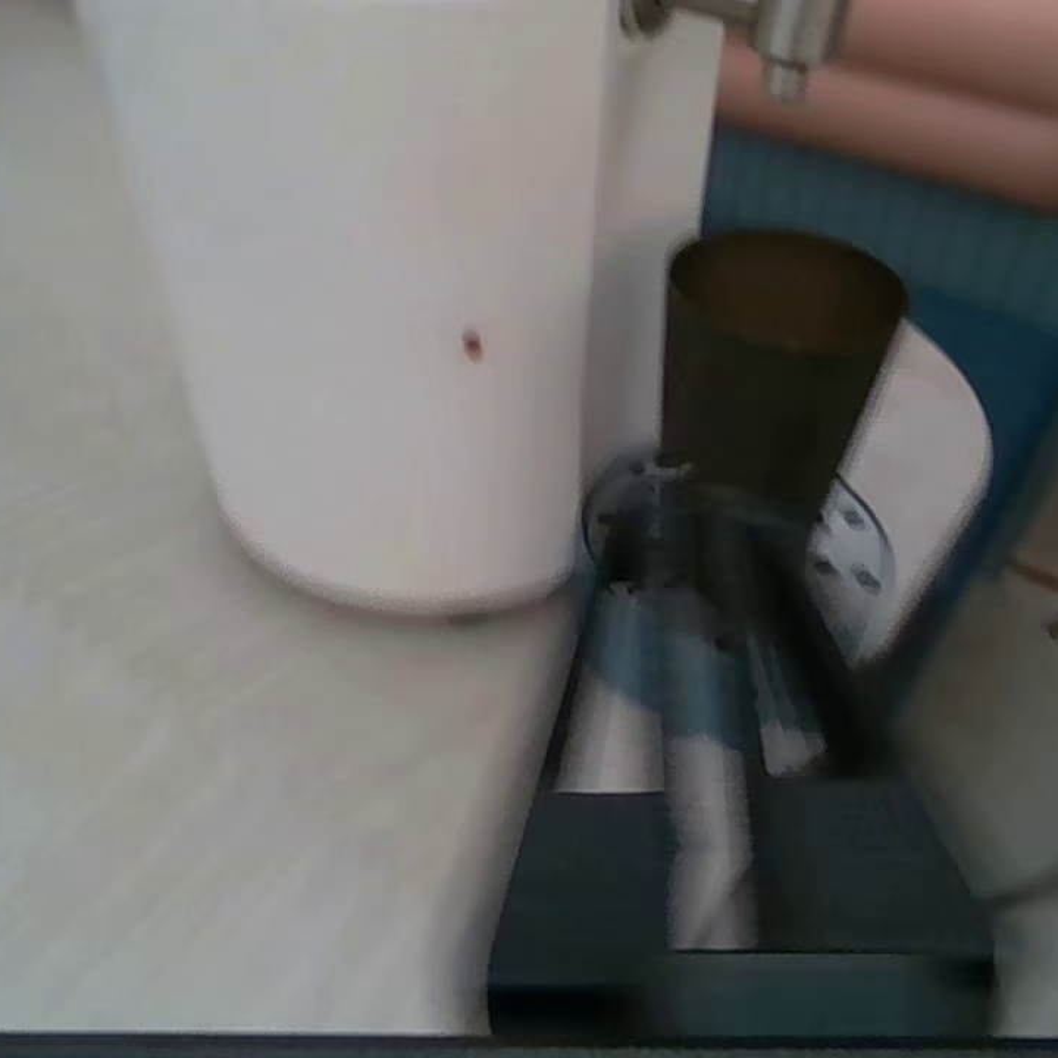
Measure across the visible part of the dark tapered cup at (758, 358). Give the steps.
True size: about 6.8 cm
Endpoints: (664, 318), (866, 406)
Size in the image = sqrt((866 - 664)^2 + (406 - 318)^2) = 220 px
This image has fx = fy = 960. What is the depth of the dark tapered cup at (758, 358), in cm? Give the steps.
Distance from the camera = focal length * true size / size in the image = 960 * 6.8 / 220 = 29.7 cm
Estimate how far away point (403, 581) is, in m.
0.370
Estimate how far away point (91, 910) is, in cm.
29.6
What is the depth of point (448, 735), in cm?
35.3
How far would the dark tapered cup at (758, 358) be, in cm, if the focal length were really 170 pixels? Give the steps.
Distance from the camera = focal length * true size / size in the image = 170 * 6.8 / 220 = 5.3 cm
